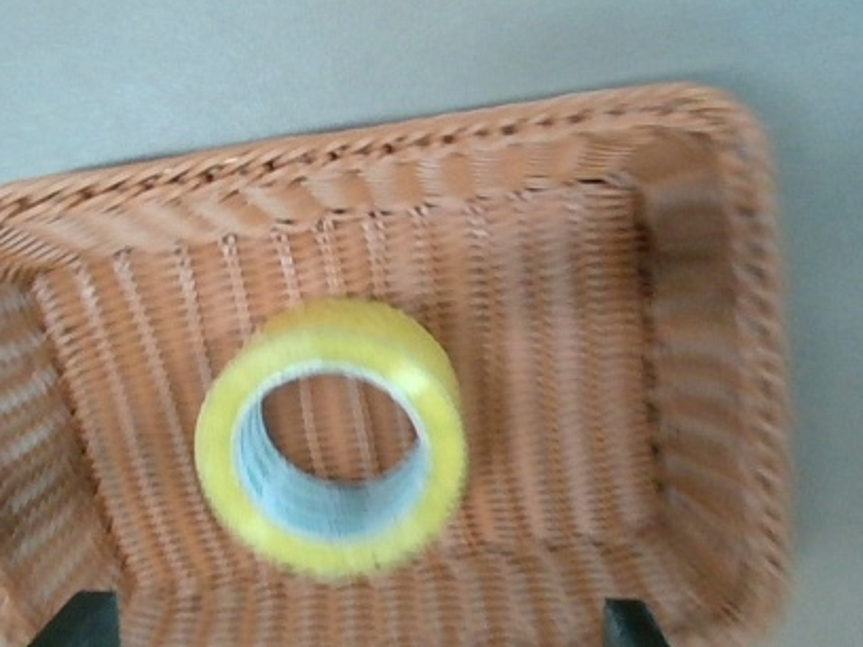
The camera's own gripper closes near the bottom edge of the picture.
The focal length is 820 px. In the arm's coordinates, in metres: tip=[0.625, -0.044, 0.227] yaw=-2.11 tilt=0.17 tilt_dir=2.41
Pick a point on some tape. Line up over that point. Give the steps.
Tape: at (335, 436)
Going straight down, the gripper lands at: (402, 384)
Gap right in the picture ≈ -0.035 m
Gap up in the picture ≈ -0.042 m
Picture right, in the arm's axes = (cos(yaw), sin(yaw)) = (cos(-2.11), sin(-2.11)) = (-0.513, -0.858)
Picture up, in the arm's axes = (-sin(yaw), cos(yaw)) = (0.858, -0.513)
Move = gap right · picture right + gap up · picture up = -0.035 · (-0.513, -0.858) + (-0.042) · (0.858, -0.513) = (-0.018, 0.052) m
Goal = tip + move = (0.625, -0.044) + (-0.018, 0.052) = (0.607, 0.008) m
Distance to move = √((-0.018)² + 0.052²) = 0.055 m
Lined up already (within 0.02 m)? 0.055 ≥ 0.02, so no
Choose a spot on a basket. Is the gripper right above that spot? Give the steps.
Basket: at (665, 242)
Going straight down, the gripper lands at: (402, 384)
Gap right in the picture ≈ 0.111 m
Gap up in the picture ≈ 0.051 m
Picture right, in the arm's axes = (cos(yaw), sin(yaw)) = (cos(-2.11), sin(-2.11)) = (-0.513, -0.858)
Picture up, in the arm's axes = (-sin(yaw), cos(yaw)) = (0.858, -0.513)
Move = gap right · picture right + gap up · picture up = 0.111 · (-0.513, -0.858) + 0.051 · (0.858, -0.513) = (-0.013, -0.121) m
Goal = tip + move = (0.625, -0.044) + (-0.013, -0.121) = (0.612, -0.165) m
Distance to move = √((-0.013)² + (-0.121)²) = 0.122 m
Lined up (within 0.02 m)? 0.122 ≥ 0.02, so no
